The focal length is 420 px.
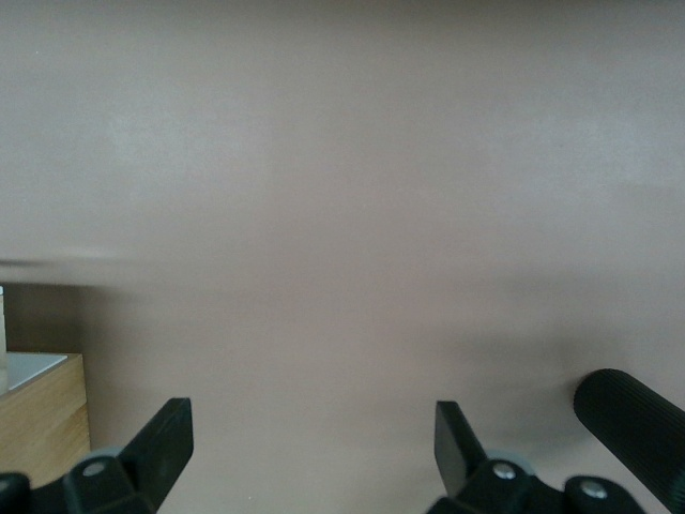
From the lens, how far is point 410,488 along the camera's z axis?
2.023ft

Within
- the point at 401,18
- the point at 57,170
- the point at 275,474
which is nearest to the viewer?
the point at 401,18

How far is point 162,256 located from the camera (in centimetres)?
56.3

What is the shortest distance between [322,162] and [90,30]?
0.333m

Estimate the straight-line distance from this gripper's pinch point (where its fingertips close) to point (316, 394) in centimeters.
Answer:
45.2

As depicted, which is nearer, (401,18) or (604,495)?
(604,495)

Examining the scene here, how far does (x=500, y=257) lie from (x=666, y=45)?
12.90 inches

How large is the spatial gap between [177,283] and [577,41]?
1.989 feet

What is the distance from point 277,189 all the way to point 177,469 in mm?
442

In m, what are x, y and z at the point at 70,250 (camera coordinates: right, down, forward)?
(-0.377, -0.012, 0.563)

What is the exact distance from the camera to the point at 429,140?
534 mm

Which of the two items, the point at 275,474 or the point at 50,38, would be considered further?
the point at 275,474

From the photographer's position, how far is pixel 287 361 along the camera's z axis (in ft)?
1.921

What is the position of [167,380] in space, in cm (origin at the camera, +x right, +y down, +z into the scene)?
(-25.6, 17.6, 59.3)

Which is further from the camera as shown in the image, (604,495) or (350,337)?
(350,337)

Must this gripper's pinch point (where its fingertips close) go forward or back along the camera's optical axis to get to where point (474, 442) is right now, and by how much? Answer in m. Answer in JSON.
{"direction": "back", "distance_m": 0.045}

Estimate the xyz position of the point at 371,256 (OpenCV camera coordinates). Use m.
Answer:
(0.036, -0.003, 0.559)

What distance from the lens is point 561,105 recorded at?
1.720 ft

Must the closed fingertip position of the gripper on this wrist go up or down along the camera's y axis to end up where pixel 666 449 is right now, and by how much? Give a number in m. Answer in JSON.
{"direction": "down", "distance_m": 0.139}

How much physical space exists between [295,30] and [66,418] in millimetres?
593

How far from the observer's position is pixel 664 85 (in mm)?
519

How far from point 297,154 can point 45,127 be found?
0.331 m

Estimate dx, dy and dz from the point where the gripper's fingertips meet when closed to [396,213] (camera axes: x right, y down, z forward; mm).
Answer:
(79, -119, 386)

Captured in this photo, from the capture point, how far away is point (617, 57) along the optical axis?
514 millimetres

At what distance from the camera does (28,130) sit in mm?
537

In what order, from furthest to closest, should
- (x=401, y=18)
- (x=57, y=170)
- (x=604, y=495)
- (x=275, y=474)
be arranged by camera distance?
(x=275, y=474) → (x=57, y=170) → (x=401, y=18) → (x=604, y=495)

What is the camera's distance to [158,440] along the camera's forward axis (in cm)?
12.3
